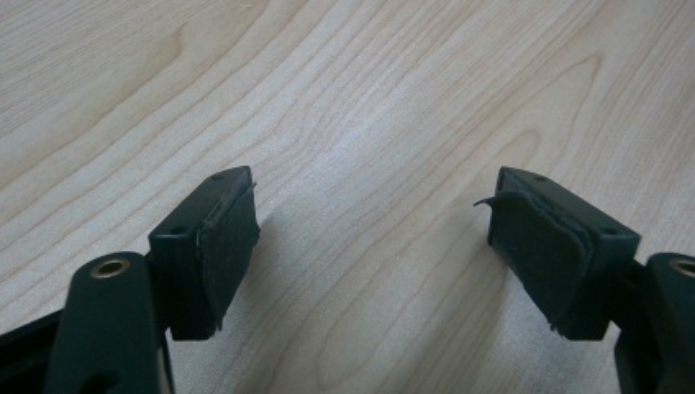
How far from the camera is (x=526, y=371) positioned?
9.0 centimetres

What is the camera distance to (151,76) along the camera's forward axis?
0.132 m

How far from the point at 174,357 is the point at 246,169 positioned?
0.170 feet

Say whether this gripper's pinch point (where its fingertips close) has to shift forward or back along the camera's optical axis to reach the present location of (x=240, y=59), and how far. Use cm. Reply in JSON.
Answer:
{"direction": "forward", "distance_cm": 2.5}

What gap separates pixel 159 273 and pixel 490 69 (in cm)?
13.0

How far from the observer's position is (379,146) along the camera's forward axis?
12.0 cm

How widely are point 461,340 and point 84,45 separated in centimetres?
17.2

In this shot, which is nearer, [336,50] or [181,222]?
[181,222]

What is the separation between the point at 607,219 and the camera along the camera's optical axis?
0.066m

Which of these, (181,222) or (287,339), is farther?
(287,339)

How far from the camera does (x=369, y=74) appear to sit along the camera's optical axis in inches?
5.26

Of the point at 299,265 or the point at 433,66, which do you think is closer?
the point at 299,265

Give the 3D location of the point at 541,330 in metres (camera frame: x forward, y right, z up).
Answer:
(0.094, 0.052, -0.036)

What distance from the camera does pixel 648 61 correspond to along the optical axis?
13.8cm

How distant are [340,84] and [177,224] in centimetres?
8.5

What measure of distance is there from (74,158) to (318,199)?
0.083m

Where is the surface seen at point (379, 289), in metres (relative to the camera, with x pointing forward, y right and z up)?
(0.099, 0.009, -0.026)

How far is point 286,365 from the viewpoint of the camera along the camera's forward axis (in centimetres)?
9.1

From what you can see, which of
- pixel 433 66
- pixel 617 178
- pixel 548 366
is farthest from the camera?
pixel 433 66

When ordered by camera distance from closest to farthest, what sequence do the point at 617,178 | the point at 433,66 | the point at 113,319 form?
the point at 113,319 < the point at 617,178 < the point at 433,66

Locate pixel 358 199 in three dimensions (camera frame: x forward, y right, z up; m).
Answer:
(0.111, 0.003, -0.001)

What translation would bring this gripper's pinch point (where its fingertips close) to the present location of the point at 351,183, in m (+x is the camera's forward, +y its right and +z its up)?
(0.002, -0.009, 0.006)

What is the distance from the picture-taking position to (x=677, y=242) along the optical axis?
105 millimetres

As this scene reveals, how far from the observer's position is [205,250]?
0.211 ft

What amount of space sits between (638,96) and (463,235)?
91mm

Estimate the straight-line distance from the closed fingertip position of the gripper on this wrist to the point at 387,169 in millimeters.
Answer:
12

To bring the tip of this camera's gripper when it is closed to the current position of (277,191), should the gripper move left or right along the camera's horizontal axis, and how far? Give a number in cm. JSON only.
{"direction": "left", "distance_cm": 3.2}
